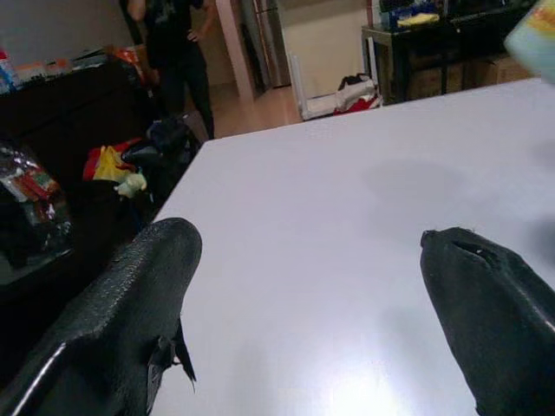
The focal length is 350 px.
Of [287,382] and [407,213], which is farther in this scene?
[407,213]

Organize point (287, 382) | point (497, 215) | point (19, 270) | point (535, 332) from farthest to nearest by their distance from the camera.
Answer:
point (19, 270) → point (497, 215) → point (287, 382) → point (535, 332)

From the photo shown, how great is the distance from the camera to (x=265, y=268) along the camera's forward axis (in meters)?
0.323

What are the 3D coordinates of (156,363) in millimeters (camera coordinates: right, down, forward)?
(-26, 32, 72)

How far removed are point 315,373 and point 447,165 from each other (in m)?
0.299

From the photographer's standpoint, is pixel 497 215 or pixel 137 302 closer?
pixel 137 302

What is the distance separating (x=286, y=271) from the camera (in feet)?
1.025

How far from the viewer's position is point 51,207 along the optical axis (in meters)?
1.093

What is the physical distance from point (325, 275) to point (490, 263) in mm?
230

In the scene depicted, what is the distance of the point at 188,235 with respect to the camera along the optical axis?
96mm

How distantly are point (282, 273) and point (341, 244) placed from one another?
2.44 inches

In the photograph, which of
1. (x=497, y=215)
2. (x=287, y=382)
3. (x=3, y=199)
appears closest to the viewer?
(x=287, y=382)

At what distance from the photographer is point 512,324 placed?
64 millimetres

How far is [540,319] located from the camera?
61 millimetres

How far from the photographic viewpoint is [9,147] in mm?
1105

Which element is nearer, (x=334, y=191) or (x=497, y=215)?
(x=497, y=215)

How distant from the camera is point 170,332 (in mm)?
80

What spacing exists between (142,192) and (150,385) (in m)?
1.076

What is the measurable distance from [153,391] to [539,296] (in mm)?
77

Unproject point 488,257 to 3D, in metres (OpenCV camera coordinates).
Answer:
(0.044, 0.010, 0.074)

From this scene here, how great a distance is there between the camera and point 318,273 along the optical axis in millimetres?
301

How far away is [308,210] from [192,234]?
11.70 inches

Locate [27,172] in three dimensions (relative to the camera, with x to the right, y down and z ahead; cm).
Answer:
(-81.1, -12.0, 111.6)
